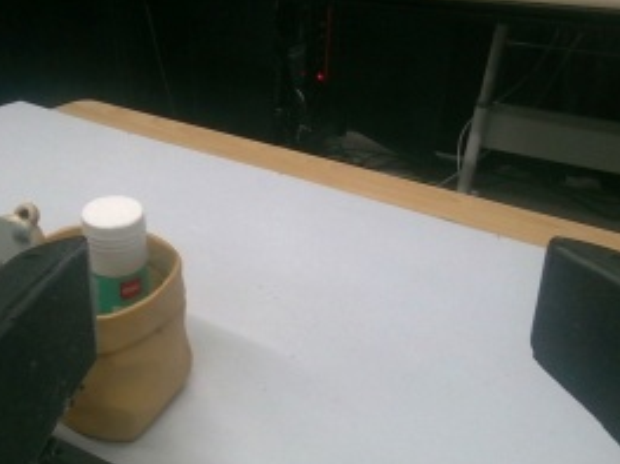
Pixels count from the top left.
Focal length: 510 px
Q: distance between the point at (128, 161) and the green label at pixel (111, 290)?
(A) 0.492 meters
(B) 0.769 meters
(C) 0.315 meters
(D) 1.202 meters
C
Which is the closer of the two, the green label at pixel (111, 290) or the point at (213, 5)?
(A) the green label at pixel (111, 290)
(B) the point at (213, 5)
A
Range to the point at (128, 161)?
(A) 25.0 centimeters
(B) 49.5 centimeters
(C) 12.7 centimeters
B
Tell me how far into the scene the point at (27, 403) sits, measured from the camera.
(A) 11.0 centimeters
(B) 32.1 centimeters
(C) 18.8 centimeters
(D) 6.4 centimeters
D
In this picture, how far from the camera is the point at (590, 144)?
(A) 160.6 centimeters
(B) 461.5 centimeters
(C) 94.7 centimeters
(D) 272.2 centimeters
A
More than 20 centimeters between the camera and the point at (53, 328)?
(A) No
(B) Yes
A
